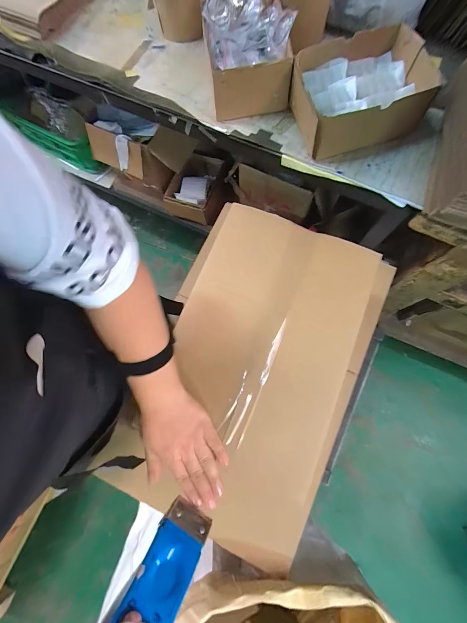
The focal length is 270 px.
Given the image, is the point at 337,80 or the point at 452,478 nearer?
the point at 337,80

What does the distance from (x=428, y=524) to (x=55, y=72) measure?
1805 millimetres

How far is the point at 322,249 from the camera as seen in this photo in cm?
43.1

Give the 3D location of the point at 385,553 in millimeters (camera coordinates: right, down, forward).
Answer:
(587, 933, 1048)

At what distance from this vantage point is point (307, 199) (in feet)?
2.515

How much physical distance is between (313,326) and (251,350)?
105 millimetres

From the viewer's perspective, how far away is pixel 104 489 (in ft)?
3.569

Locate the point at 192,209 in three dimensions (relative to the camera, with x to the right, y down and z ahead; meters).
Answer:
(-0.133, -0.332, 0.885)

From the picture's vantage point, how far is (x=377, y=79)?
494 millimetres

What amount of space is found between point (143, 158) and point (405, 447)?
1425 millimetres

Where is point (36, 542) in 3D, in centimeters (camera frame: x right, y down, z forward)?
(-77.8, 91.3, 107.1)

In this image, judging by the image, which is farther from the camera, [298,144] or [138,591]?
[298,144]

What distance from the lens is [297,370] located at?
1.417 ft

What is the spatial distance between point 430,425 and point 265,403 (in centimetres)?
101.9

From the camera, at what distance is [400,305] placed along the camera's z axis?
2.605ft

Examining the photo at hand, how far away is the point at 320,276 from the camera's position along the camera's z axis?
1.395 feet

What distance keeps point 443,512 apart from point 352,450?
1.228 ft

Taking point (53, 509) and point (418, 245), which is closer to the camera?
point (418, 245)

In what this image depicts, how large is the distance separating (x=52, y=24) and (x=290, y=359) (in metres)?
0.897

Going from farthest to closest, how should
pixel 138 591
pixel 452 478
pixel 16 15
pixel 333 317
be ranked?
pixel 452 478
pixel 16 15
pixel 333 317
pixel 138 591

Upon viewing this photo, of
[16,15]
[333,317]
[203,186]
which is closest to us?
[333,317]

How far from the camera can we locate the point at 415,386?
3.572 ft

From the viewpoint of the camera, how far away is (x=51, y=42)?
1.951 feet
